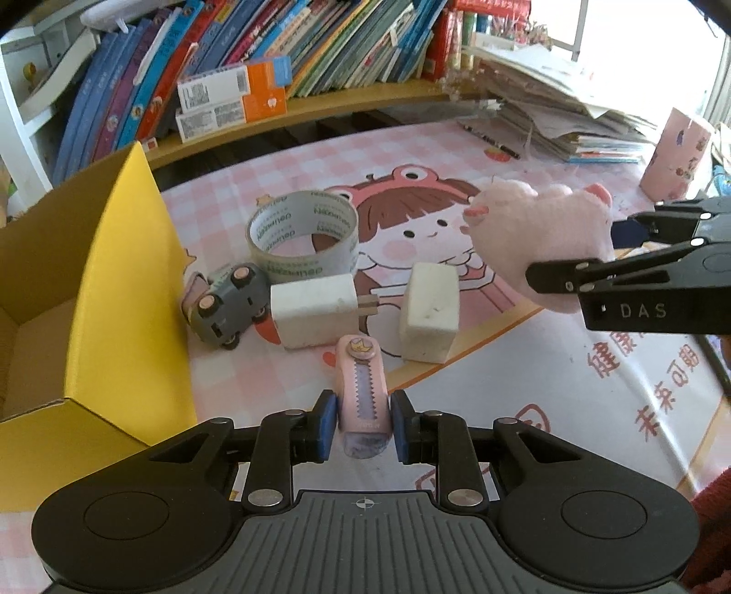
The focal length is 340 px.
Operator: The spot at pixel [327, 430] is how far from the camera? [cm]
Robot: 10.5 centimetres.
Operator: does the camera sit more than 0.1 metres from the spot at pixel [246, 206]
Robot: Yep.
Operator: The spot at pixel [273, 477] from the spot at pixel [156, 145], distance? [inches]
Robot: 18.4 inches.
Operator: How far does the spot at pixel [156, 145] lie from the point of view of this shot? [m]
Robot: 0.352 metres.
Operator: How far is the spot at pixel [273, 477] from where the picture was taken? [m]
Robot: 0.067 metres.
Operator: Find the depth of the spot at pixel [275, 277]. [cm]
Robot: 22.8 centimetres.
